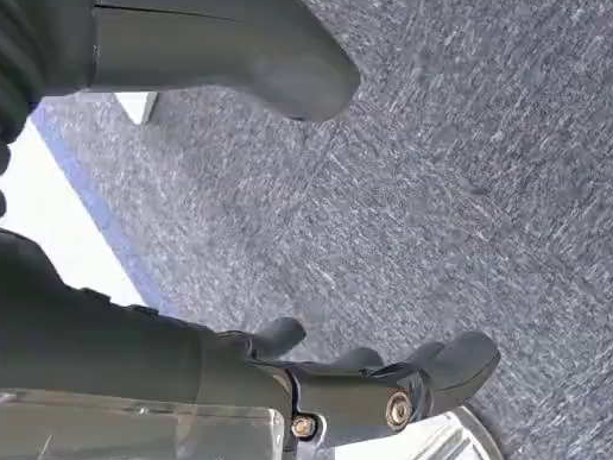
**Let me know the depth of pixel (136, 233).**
Roughly 133.3 cm.

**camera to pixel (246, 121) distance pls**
The camera is 96.4 cm from pixel (246, 121).

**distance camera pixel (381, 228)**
About 79.5 cm.

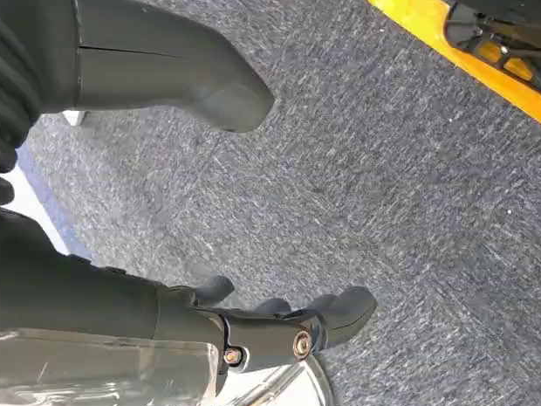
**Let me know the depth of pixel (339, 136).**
Roughly 67.2 cm.

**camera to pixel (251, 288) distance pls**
The camera is 85.1 cm from pixel (251, 288).

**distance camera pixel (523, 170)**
About 52.1 cm.

